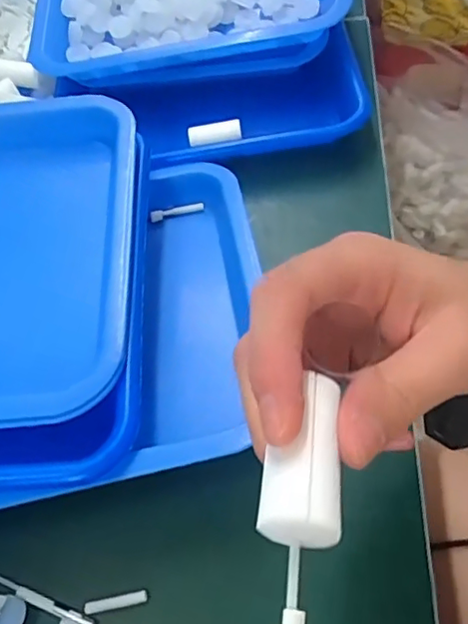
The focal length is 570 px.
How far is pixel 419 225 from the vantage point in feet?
3.24

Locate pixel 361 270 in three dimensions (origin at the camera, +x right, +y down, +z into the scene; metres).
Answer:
(0.039, -0.014, 0.176)

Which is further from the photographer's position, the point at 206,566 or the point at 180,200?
the point at 180,200

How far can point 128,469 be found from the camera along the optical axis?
27.0cm

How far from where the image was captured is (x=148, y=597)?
0.29 metres

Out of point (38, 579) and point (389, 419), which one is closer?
point (389, 419)

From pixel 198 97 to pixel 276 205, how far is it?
0.13 m

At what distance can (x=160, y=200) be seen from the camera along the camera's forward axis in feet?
1.33

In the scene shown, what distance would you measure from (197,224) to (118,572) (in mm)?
226

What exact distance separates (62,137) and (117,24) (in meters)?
0.15

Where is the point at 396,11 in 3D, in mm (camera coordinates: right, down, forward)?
(276, -513, 933)

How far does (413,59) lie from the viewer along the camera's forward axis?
1007 mm

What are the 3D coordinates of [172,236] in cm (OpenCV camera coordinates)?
(-4.5, -5.6, 40.6)

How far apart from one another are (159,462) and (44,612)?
0.10 m

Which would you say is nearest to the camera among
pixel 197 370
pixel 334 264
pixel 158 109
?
pixel 334 264

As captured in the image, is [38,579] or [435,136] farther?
[435,136]

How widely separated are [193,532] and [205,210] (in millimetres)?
214

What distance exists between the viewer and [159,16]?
0.45 m

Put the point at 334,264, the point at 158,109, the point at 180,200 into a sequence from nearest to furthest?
the point at 334,264 < the point at 180,200 < the point at 158,109

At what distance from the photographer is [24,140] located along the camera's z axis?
0.38 metres

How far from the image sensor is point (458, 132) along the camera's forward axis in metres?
1.02

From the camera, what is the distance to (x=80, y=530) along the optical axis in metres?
0.31

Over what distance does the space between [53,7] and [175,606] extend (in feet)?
1.52
